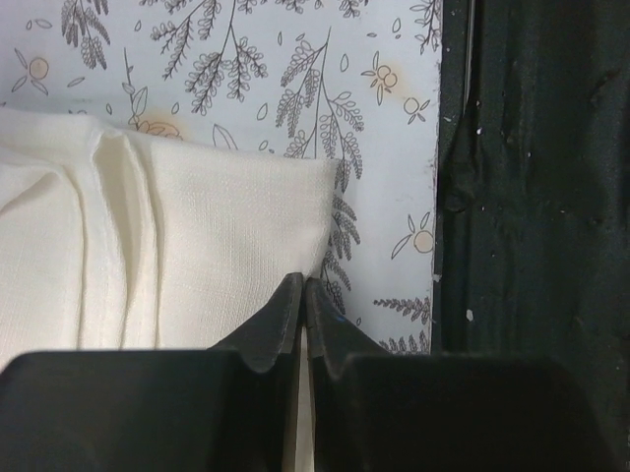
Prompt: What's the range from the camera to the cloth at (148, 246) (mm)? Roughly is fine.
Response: 158

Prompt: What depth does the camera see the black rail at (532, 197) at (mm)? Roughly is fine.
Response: 143

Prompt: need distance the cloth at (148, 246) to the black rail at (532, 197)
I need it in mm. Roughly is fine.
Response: 151

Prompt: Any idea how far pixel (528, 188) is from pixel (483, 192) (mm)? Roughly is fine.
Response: 16

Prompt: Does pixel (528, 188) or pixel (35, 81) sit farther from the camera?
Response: pixel (35, 81)

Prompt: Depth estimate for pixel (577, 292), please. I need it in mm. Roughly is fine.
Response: 143

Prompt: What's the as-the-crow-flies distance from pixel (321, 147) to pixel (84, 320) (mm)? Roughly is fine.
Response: 124

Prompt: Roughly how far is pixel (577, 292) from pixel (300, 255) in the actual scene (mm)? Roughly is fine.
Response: 105

